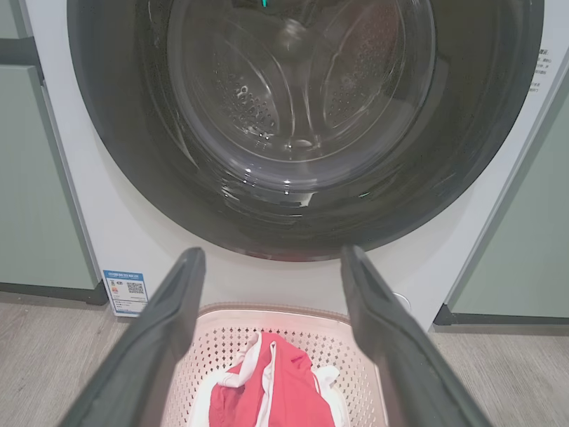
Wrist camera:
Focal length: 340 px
Q: please estimate depth for pixel x=290, y=164
(Unit: millimeters) Answer in a sentence.
A: Pixel x=290, y=164 appears at a camera distance of 513 mm.
Q: Next, the distance between the door seen at x=304, y=98 and pixel x=271, y=248. (Unit: millimeters) Answer in a sentence.
A: The Euclidean distance from the door seen at x=304, y=98 to pixel x=271, y=248 measures 211 mm.
Q: Estimate the camera's range to pixel x=463, y=358. (Unit: millimeters) Answer in a sentence.
A: The distance from the camera to pixel x=463, y=358 is 680 mm.
Q: How far off is the door seen at x=304, y=98 from whoever took this picture? (Unit: millimeters) Answer in a sentence.
A: Seen from the camera, the door seen at x=304, y=98 lies at a depth of 466 mm.
Q: Roughly how far is pixel x=290, y=164 from pixel x=34, y=115 in the actual scene? (Unit: millimeters) Answer in a sentence.
A: Taking depth into account, pixel x=290, y=164 and pixel x=34, y=115 are 353 mm apart.
